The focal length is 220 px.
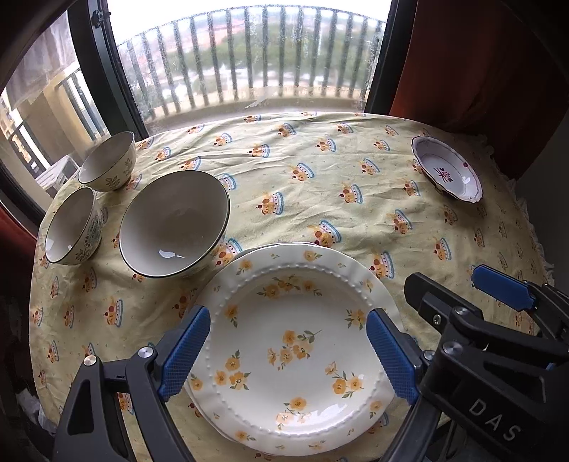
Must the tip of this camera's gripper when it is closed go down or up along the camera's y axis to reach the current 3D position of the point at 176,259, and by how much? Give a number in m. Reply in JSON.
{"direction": "up", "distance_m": 0.023}

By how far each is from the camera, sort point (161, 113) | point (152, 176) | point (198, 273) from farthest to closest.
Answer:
point (161, 113), point (152, 176), point (198, 273)

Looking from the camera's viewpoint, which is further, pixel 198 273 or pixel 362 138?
pixel 362 138

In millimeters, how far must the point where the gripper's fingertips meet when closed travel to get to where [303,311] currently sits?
85

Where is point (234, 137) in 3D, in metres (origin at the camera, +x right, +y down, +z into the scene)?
(-0.094, -0.202, 0.351)

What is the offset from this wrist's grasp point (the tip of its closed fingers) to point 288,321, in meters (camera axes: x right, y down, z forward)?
(0.002, 0.035, 0.074)

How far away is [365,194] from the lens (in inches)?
11.90

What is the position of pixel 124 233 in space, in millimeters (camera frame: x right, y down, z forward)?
(-172, -17, 185)

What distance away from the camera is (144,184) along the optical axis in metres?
0.30

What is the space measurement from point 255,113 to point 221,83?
146 mm

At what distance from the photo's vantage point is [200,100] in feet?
1.59

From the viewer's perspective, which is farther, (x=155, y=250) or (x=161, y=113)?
(x=161, y=113)

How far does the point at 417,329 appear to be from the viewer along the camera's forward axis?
8.58 inches

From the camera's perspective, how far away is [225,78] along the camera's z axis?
0.44 metres

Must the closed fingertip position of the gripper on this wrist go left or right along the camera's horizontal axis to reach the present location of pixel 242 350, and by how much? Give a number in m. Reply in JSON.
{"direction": "left", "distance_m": 0.041}

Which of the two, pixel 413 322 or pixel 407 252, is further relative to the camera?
pixel 407 252

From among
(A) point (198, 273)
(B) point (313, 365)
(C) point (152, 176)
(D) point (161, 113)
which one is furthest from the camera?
(D) point (161, 113)

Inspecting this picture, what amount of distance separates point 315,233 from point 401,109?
0.48 metres

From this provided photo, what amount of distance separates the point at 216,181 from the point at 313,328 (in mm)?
178

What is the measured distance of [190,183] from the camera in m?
0.22

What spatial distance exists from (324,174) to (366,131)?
18.2 cm

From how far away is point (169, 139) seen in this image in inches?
14.02

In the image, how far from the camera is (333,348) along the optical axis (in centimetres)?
19.4

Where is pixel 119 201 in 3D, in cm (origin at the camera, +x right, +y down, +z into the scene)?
(-28.6, -8.1, 28.8)

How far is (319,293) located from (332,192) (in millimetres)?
155

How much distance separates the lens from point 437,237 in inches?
10.85
